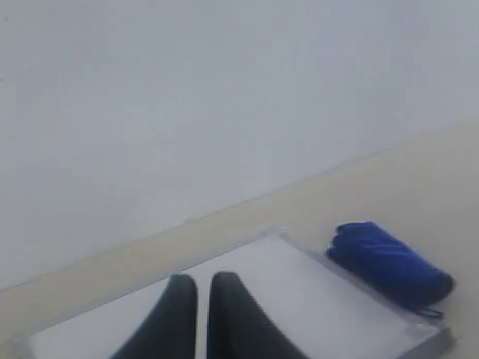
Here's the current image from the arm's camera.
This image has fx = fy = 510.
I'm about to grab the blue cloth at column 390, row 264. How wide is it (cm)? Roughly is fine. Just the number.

7

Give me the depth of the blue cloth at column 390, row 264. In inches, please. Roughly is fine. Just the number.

25

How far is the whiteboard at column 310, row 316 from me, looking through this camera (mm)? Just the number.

610

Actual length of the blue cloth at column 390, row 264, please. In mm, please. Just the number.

161

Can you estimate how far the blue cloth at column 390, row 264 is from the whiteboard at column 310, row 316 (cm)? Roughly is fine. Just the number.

12

